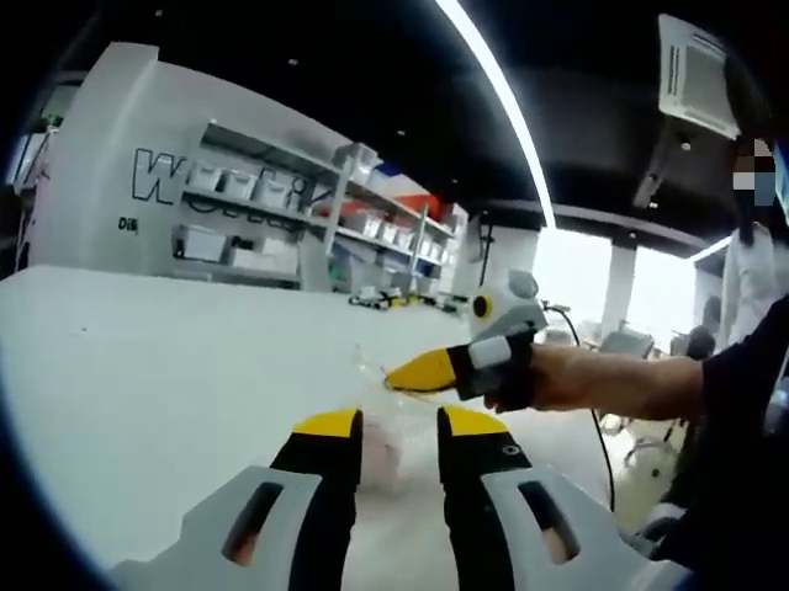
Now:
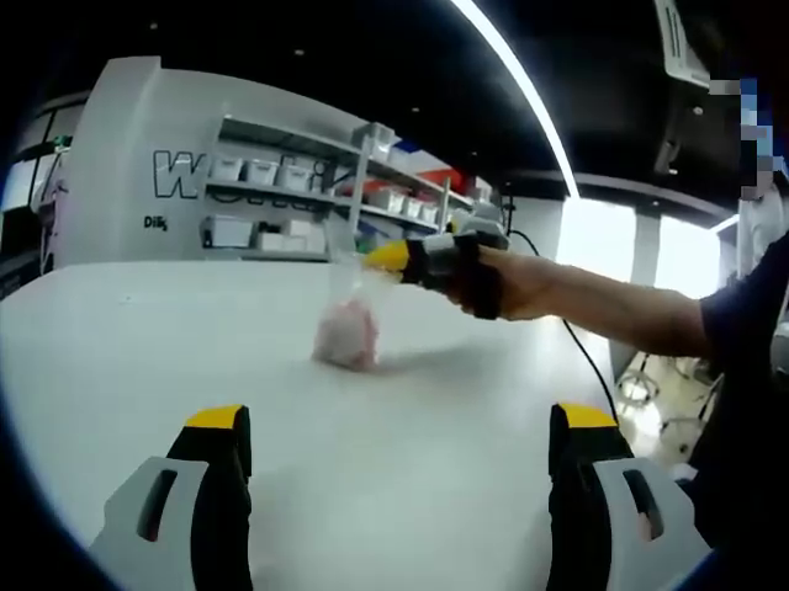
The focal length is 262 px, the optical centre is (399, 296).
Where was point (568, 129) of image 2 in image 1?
[553, 161]
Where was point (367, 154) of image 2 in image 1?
[348, 175]
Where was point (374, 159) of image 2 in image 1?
[353, 180]
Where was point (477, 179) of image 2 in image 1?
[455, 206]
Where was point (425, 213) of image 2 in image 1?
[401, 239]
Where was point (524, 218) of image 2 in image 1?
[498, 248]
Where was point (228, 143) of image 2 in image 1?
[210, 149]
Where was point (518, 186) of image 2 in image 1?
[495, 215]
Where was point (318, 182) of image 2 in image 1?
[296, 200]
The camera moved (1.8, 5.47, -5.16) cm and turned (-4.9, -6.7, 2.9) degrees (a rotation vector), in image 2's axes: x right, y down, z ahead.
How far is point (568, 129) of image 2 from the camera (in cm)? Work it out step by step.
Match in image 1: (553, 161)
Lens distortion: too large to triangulate
Estimated depth ≈ 251.1 cm
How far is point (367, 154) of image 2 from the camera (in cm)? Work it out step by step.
Match in image 1: (348, 175)
Lens distortion: too large to triangulate
Estimated depth ≈ 244.8 cm
